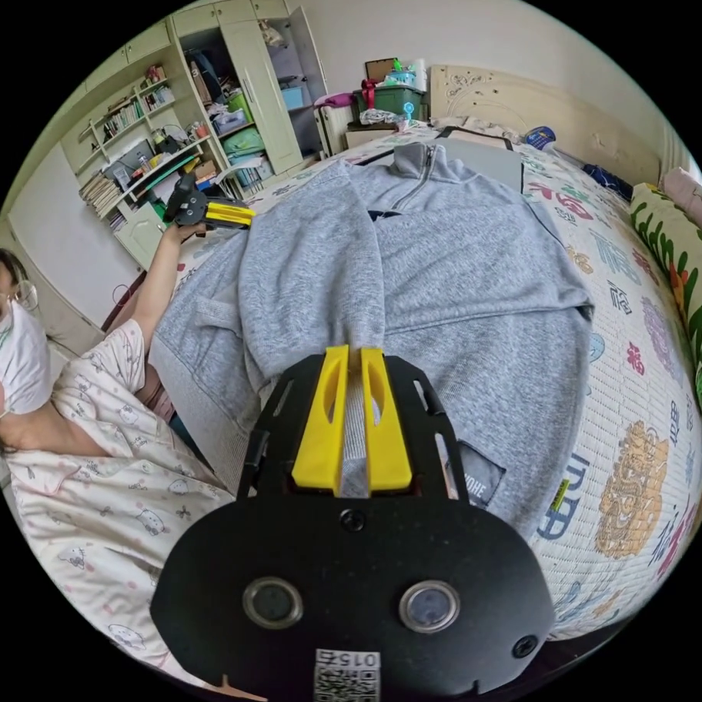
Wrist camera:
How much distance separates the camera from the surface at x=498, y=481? 15.5cm.
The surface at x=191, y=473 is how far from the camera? 34.8cm.
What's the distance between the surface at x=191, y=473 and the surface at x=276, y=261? 46.2cm.
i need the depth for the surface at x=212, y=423 23.0cm.
